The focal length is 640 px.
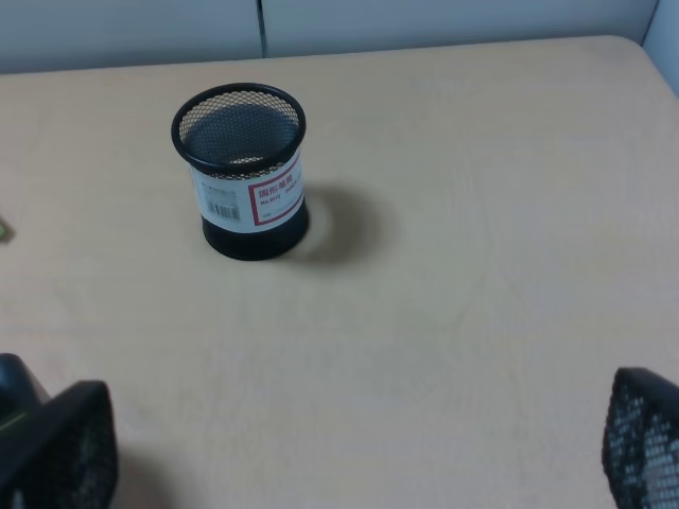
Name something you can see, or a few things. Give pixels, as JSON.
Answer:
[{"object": "black mesh cup", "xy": [245, 171]}]

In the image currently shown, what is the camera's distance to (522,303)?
0.45 meters

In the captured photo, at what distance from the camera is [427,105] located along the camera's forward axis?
59.9cm

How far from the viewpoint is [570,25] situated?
2.193ft

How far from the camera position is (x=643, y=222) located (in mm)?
503

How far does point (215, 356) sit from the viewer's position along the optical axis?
0.43 metres

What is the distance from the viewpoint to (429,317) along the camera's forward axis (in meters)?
0.45

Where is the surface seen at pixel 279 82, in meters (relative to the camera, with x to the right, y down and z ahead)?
(-0.060, -0.167, 0.626)

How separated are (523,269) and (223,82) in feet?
1.11

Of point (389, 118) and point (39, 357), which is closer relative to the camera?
point (39, 357)

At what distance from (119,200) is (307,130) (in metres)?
0.17

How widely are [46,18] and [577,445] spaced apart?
22.90 inches

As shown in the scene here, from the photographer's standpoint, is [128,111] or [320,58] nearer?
[128,111]

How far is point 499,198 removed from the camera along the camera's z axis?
20.50 inches

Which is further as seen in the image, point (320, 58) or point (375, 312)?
point (320, 58)

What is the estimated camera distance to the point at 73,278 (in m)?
0.47

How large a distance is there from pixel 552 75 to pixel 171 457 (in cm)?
48.5

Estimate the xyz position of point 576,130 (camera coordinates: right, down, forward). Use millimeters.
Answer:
(207, -110, 574)
